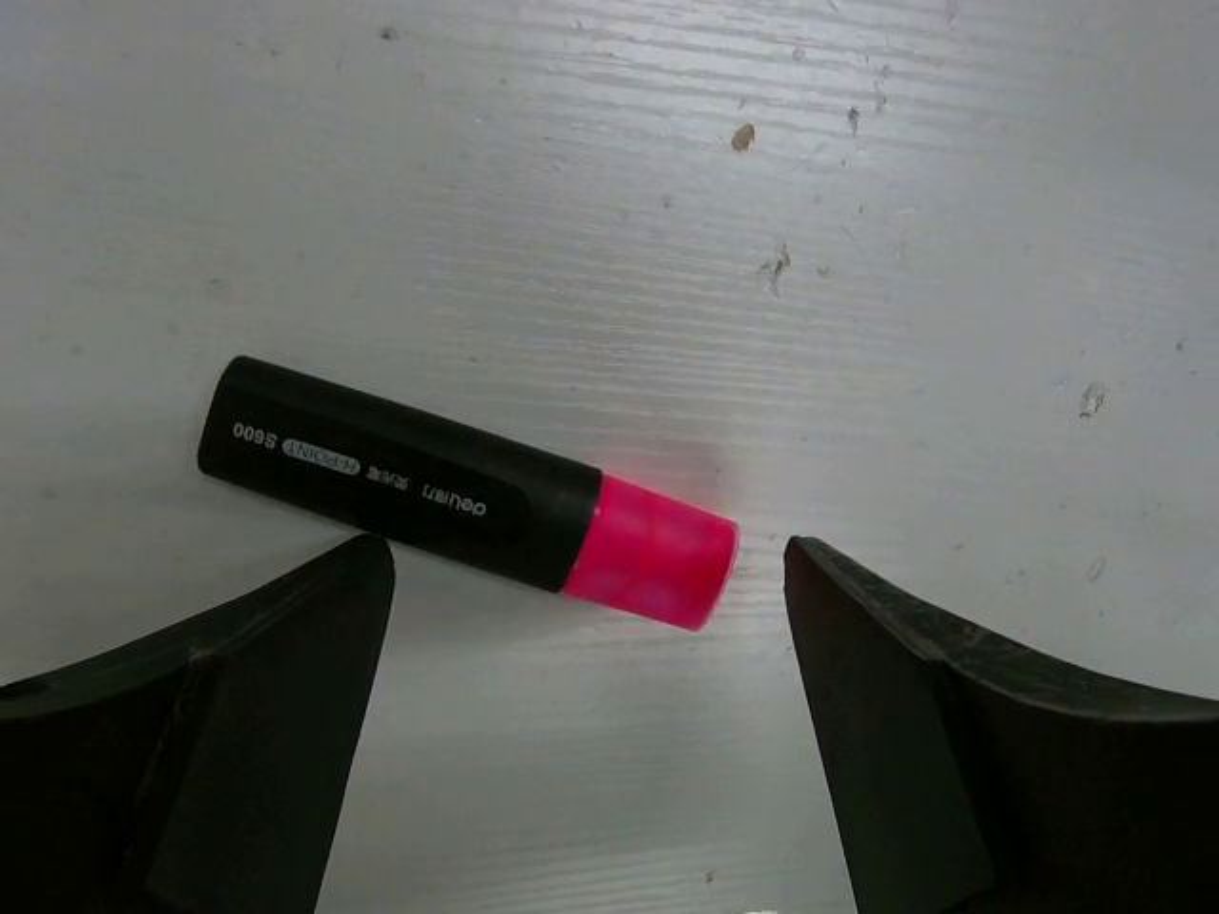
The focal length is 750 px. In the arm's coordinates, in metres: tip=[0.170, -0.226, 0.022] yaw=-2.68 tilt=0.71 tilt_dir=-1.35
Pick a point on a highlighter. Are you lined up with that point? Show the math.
Highlighter: at (467, 499)
Going straight down, the gripper lands at: (585, 548)
Offset right in the picture ~ -0.023 m
Offset up in the picture ~ 0.012 m
Picture right, in the arm's axes = (cos(yaw), sin(yaw)) = (cos(-2.68), sin(-2.68)) = (-0.895, -0.445)
Picture up, in the arm's axes = (-sin(yaw), cos(yaw)) = (0.445, -0.895)
Move = offset right * picture right + offset up * picture up = -0.023 * (-0.895, -0.445) + 0.012 * (0.445, -0.895) = (0.026, -0.001) m
New position = tip + move = (0.170, -0.226) + (0.026, -0.001) = (0.196, -0.227) m
Length of the move = sqrt(0.026**2 + (-0.001)**2) = 0.026 m
Lined up (within 0.02 m)? 0.026 >= 0.02, so no
